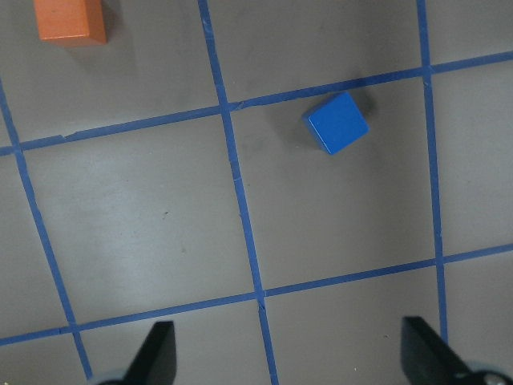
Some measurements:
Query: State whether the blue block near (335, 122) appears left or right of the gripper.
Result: In this image, the blue block near (335, 122) sits on the gripper's right.
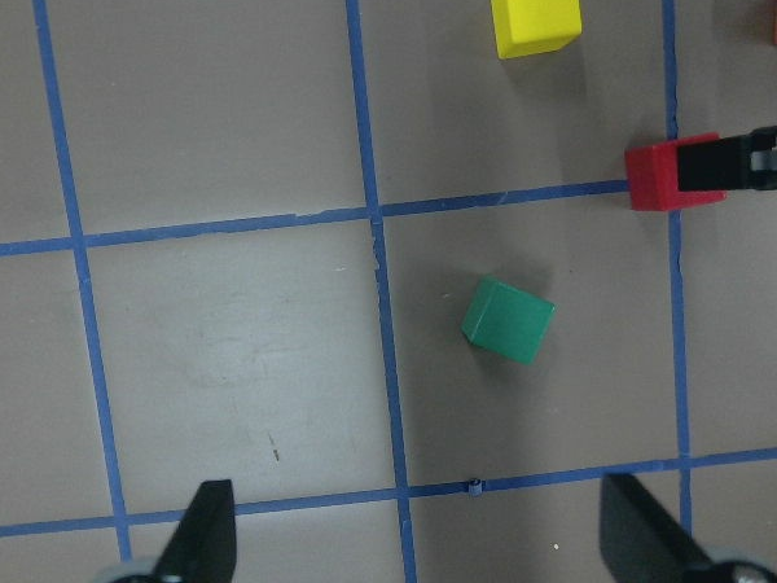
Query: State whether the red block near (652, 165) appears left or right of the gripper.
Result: In this image, the red block near (652, 165) sits on the gripper's right.
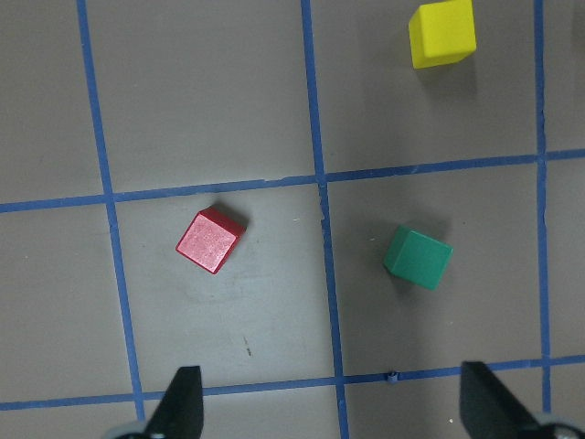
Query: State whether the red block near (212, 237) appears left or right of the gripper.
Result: In this image, the red block near (212, 237) sits on the gripper's left.
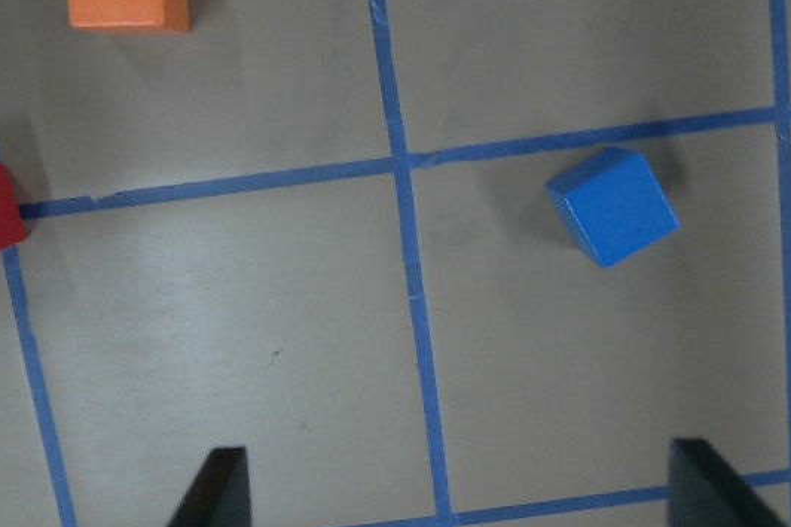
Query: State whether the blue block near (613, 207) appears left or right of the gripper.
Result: In this image, the blue block near (613, 207) sits on the gripper's right.
